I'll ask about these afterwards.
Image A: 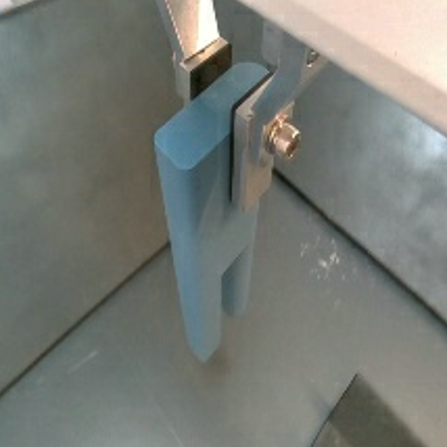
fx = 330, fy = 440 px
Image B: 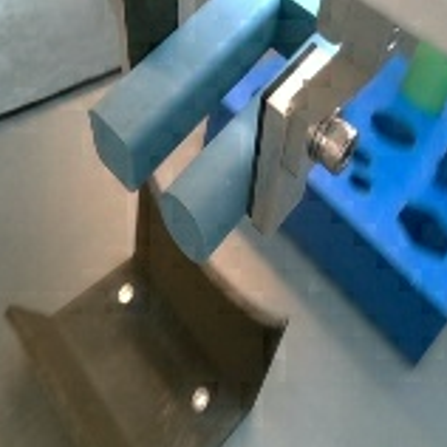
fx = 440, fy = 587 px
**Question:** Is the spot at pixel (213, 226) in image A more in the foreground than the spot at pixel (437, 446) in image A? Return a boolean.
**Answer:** true

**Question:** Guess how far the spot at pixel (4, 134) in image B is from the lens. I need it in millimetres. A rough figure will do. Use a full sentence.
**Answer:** The spot at pixel (4, 134) in image B sits 377 millimetres from the camera.

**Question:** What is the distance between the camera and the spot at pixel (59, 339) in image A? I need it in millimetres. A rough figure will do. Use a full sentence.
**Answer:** The camera depth at the spot at pixel (59, 339) in image A is 301 millimetres.

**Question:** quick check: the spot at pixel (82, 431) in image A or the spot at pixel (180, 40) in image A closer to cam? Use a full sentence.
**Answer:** Between the spot at pixel (82, 431) in image A and the spot at pixel (180, 40) in image A, the one closer to the camera is the spot at pixel (180, 40) in image A.

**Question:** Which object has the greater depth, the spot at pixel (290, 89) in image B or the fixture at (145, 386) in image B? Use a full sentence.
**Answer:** Between the spot at pixel (290, 89) in image B and the fixture at (145, 386) in image B, the greater distance from the camera belongs to the fixture at (145, 386) in image B.

